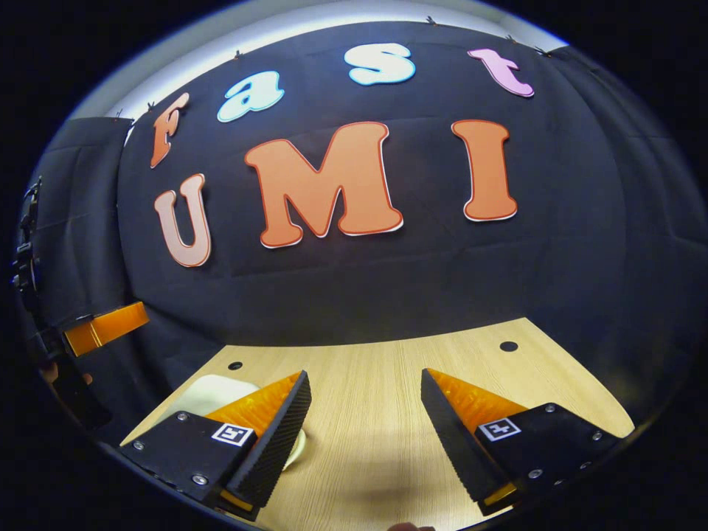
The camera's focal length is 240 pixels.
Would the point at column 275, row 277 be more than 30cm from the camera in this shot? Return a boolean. true
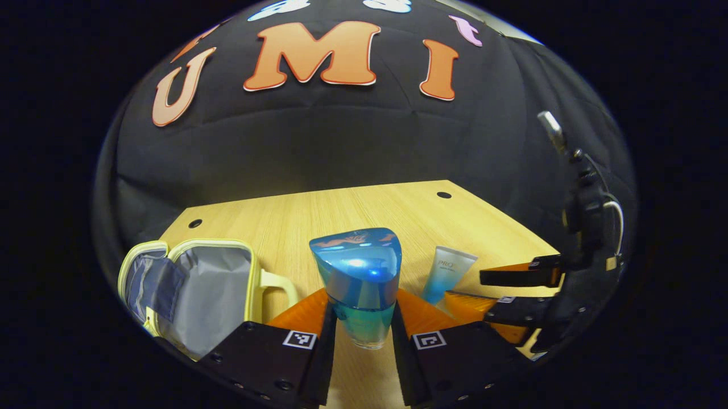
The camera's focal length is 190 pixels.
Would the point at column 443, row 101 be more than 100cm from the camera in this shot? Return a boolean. false
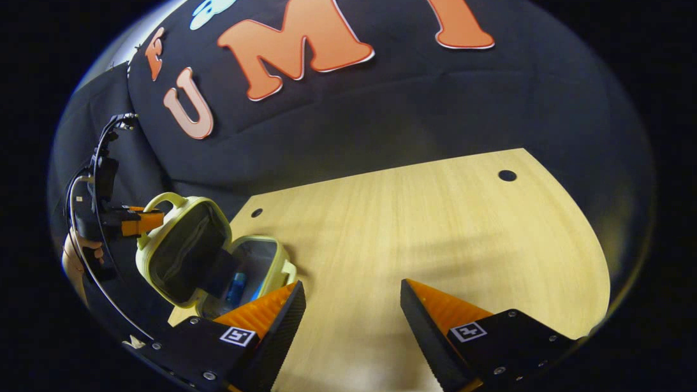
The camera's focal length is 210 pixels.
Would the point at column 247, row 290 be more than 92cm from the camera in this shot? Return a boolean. false
